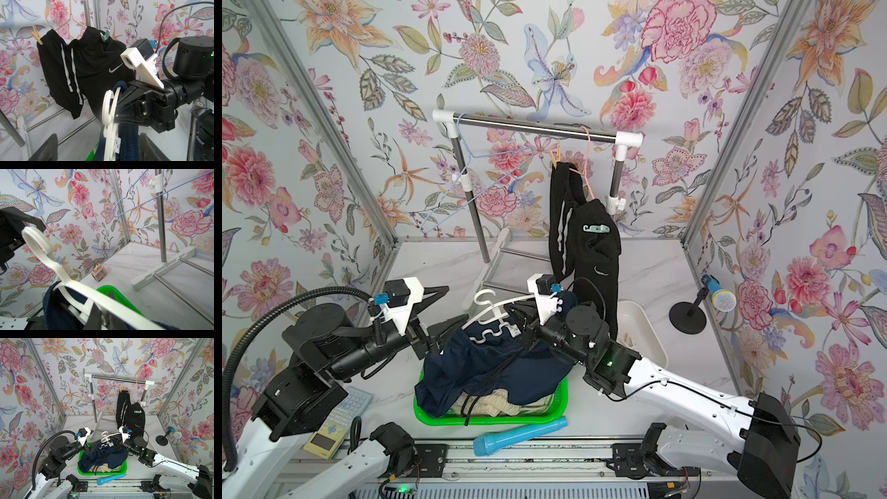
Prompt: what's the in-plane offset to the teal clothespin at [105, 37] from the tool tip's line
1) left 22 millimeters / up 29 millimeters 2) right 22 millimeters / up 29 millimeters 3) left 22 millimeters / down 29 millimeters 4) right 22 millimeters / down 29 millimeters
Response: 2)

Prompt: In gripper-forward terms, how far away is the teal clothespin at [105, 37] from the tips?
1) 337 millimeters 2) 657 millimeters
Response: 1)

